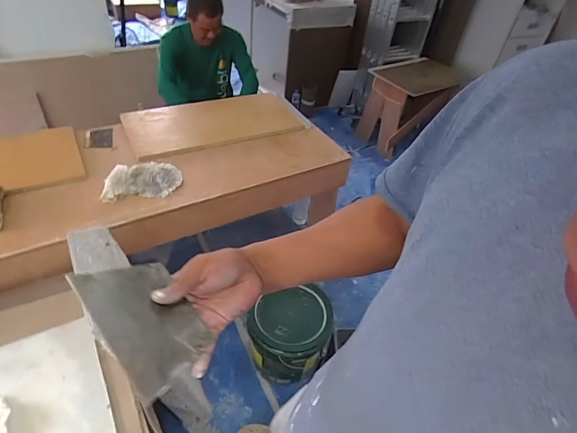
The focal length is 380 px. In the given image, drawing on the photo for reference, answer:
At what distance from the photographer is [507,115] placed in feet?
0.86

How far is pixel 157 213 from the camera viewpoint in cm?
121.6

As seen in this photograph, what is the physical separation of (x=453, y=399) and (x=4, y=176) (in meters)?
1.58

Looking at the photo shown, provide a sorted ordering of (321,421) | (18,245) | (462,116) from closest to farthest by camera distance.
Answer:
(462,116)
(321,421)
(18,245)

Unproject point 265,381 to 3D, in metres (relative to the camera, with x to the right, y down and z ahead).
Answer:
(-0.085, 0.627, 1.425)

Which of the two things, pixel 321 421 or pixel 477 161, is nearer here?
pixel 477 161

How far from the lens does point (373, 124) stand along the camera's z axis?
111.62 inches

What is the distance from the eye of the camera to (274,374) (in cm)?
139.5

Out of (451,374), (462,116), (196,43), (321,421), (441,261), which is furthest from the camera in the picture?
(196,43)

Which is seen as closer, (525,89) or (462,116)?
(525,89)

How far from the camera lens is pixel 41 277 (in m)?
1.09

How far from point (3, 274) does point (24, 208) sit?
0.21 metres

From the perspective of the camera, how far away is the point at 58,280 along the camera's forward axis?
1.11m

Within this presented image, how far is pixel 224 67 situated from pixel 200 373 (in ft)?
6.98

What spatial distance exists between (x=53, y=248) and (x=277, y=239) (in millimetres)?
877

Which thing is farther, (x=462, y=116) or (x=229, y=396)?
(x=229, y=396)

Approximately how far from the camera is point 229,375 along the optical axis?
1.46 metres

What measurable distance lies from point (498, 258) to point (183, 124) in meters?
1.49

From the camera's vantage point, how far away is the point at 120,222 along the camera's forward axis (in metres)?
1.15

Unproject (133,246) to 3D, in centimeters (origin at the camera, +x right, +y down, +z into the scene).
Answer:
(-51.2, 10.0, 124.7)

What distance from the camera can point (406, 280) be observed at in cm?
30.9

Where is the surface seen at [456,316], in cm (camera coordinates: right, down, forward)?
(11.5, 6.9, 25.9)

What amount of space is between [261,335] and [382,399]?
3.218ft
